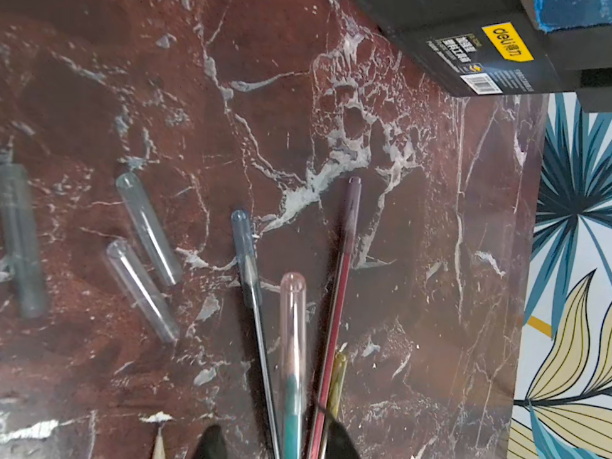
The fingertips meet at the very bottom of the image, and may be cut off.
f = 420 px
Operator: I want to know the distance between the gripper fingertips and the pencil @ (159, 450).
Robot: The gap is 4.6 inches.
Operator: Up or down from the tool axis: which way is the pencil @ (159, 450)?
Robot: Move the gripper down.
